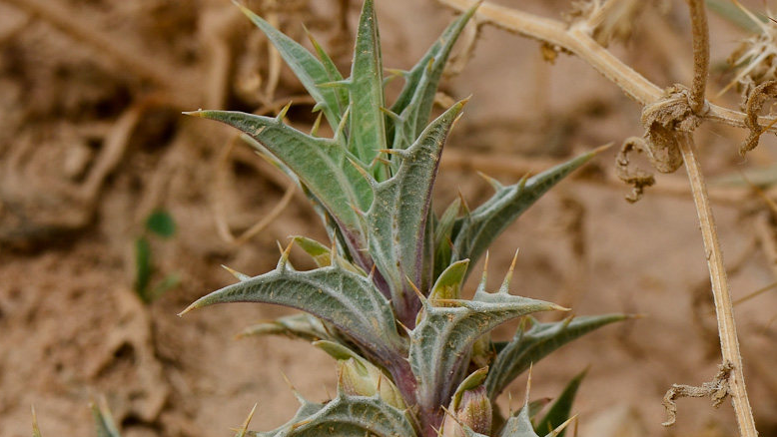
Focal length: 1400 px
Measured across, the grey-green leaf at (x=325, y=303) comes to 1.8 cm.
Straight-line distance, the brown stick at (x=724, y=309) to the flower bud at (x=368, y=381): 8.6 cm.
